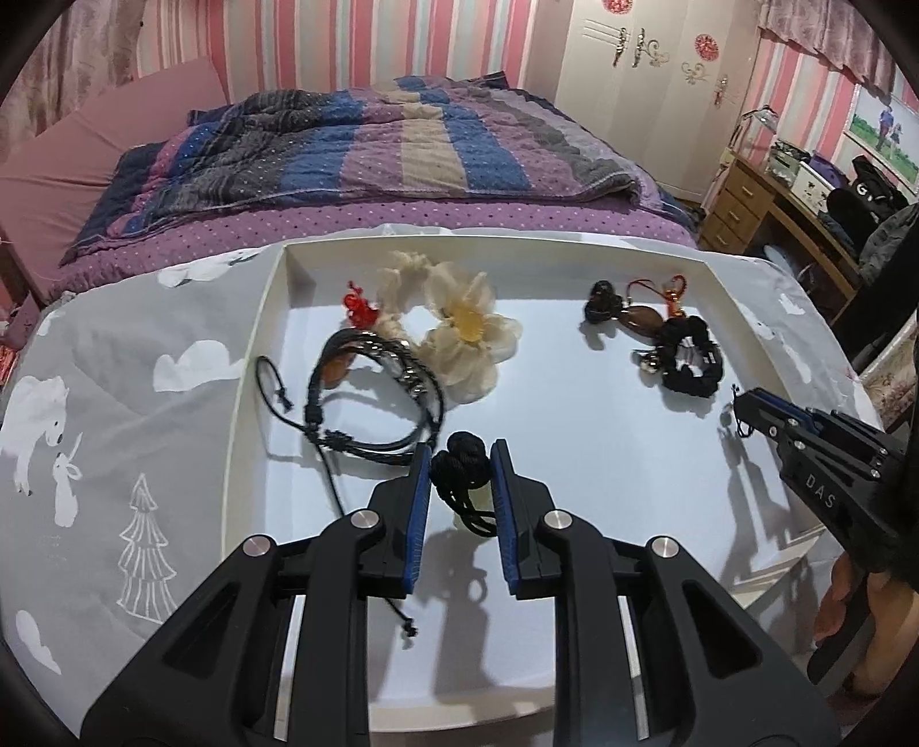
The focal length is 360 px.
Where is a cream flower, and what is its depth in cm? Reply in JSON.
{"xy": [474, 338], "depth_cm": 18.2}
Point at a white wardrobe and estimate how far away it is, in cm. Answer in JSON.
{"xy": [643, 107], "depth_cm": 163.4}
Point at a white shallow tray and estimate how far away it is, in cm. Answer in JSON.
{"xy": [636, 457], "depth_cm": 17.0}
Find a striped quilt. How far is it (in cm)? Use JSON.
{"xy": [425, 138], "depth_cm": 96.4}
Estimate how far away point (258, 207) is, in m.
0.739
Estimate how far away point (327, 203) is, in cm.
76.2
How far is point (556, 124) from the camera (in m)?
1.252
